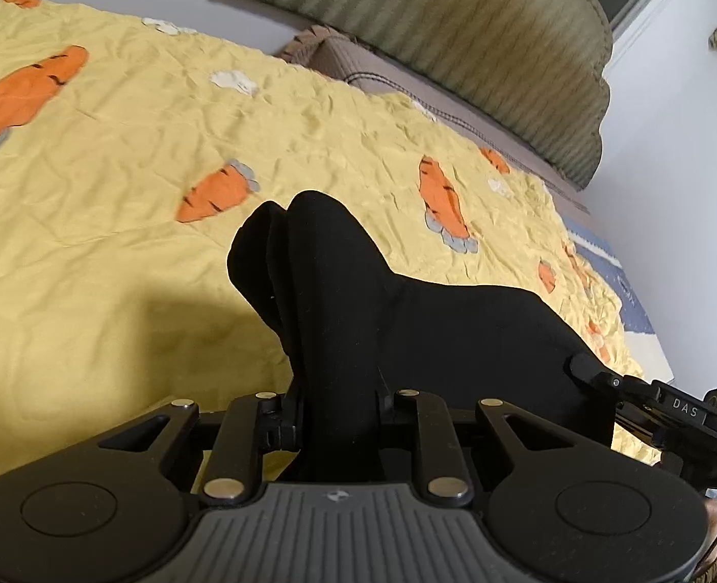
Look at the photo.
(1) Pick the farther one: point (72, 304) or the green padded headboard at (468, 42).
Solution: the green padded headboard at (468, 42)
